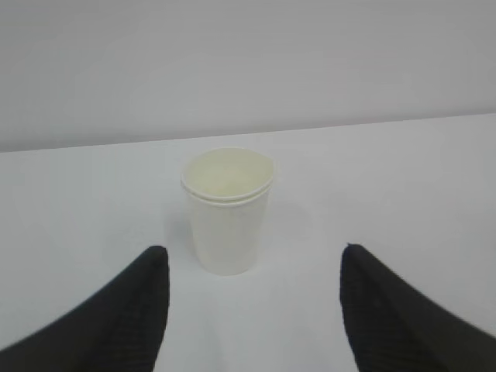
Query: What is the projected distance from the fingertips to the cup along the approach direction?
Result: It's 19.5 cm.
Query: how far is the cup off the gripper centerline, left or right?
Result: I'd say 2.2 cm to the left.
